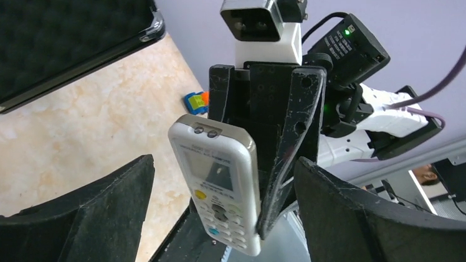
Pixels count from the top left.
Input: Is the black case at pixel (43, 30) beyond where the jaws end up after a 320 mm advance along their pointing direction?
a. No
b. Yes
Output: a
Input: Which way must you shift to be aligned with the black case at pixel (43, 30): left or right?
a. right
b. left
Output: b
